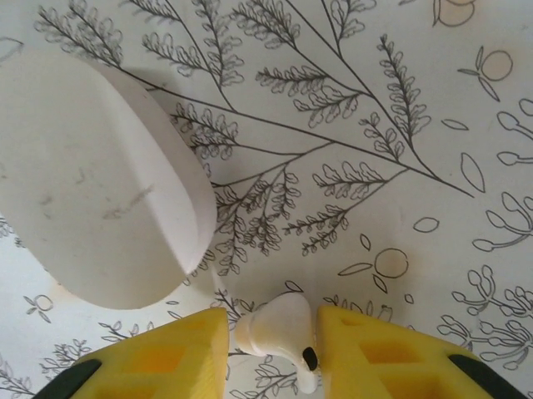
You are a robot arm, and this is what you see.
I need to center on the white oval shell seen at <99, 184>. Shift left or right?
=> The answer is left.
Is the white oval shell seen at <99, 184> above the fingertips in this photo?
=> Yes.
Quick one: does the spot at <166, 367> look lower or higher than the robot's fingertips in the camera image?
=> The spot at <166, 367> is lower in the camera image.
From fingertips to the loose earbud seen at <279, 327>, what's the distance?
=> 0.8 cm away.
